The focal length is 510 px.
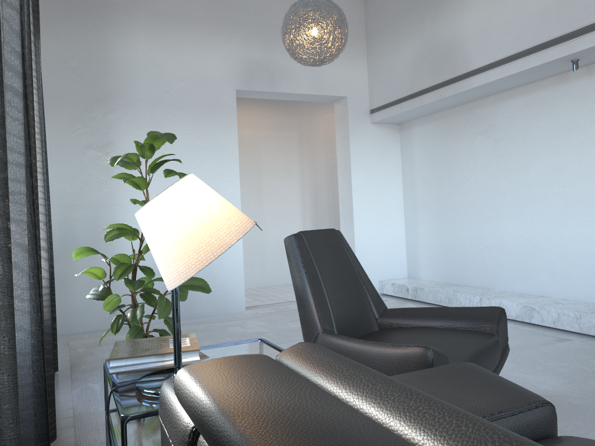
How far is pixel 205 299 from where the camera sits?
484 cm

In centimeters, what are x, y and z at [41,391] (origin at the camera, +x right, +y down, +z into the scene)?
(-53, 39, 106)

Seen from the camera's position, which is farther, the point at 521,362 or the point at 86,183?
the point at 86,183

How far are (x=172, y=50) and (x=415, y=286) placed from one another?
3250mm

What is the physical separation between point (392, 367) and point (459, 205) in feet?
11.8

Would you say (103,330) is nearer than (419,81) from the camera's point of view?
Yes

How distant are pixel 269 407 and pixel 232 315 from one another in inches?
165

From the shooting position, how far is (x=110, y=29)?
4.60 m

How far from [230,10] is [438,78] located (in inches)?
83.5

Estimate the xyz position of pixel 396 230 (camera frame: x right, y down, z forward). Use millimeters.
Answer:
(1110, 319, 5769)

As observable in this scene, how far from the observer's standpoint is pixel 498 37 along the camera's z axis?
13.2ft

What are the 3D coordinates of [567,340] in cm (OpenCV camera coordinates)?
(174, 89, 333)

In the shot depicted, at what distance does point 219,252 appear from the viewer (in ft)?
4.53

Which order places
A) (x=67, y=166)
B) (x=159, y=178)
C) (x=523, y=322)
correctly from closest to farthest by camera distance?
1. (x=523, y=322)
2. (x=67, y=166)
3. (x=159, y=178)

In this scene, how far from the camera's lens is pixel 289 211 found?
6982 millimetres

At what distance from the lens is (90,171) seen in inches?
176

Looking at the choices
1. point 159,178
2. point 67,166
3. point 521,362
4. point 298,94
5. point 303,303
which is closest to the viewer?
point 303,303

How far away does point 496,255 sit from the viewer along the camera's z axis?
4599 millimetres

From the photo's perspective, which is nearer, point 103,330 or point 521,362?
point 521,362

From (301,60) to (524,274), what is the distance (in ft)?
8.40

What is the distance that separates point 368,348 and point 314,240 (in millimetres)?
654

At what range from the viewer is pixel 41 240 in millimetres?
2118

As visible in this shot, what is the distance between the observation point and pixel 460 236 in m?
5.01
